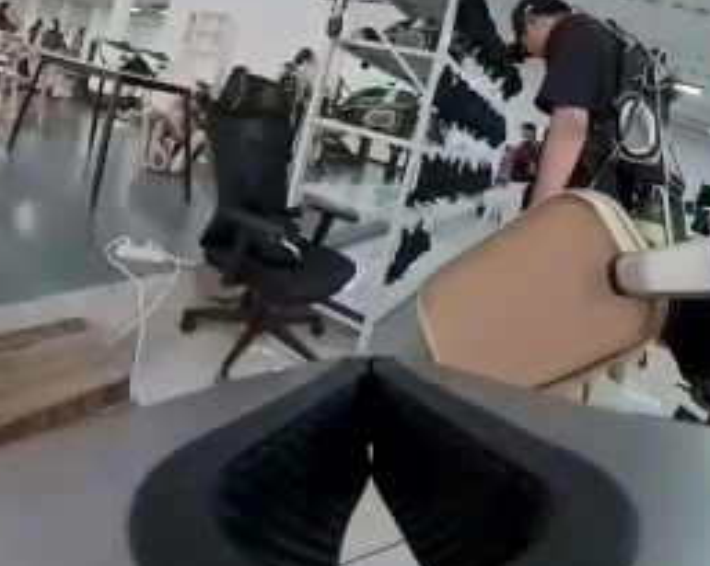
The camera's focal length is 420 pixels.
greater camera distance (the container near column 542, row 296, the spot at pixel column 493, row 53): spot at pixel column 493, row 53
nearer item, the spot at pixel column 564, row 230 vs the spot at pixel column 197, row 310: spot at pixel column 564, row 230
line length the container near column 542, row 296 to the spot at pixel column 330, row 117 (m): 1.91
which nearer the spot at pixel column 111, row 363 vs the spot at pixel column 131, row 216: spot at pixel column 111, row 363
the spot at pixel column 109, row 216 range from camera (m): 1.90
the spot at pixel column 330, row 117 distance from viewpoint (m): 1.97
